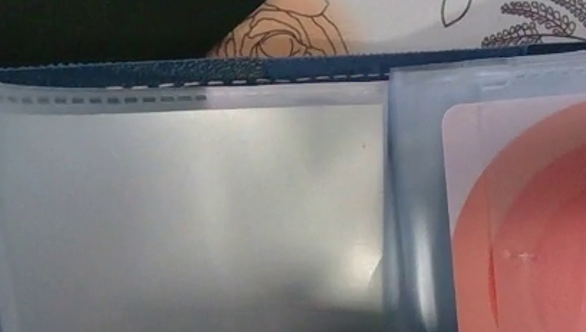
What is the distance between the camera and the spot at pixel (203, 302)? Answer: 88 mm
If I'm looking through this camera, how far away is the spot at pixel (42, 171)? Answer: 82 mm
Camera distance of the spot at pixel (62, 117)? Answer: 82 mm
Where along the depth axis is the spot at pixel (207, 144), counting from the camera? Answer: 85 mm
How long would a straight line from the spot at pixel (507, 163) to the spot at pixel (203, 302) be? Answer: 46 mm
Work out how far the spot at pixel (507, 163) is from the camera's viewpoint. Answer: 86 mm
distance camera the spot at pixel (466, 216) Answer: 88 mm
